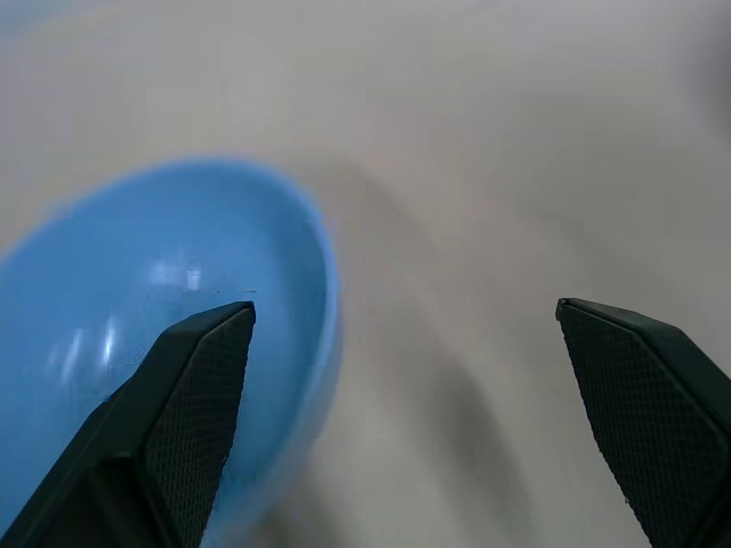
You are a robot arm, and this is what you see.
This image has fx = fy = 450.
Could you estimate how much farther the blue bowl at 137,308 is from the camera than pixel 157,379 (centimeters)?

About 12.1 centimetres

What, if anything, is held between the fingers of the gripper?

The gripper is open and holds nothing between its fingers.

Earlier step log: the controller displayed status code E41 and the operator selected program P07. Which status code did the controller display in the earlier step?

Status code E41

Is pixel 3,280 nearer to the point the photo was taken from than pixel 88,421? (Y/N)

N

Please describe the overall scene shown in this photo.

Two black gripper fingers extend into the view from the lower left and the right, above a pale, greyish surface. A glossy blue bowl lies at the left, partly outside the frame and partly hidden behind one finger. Soft shadows fall across the surface, and the background is blurred.

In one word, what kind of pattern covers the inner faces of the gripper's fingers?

Grid

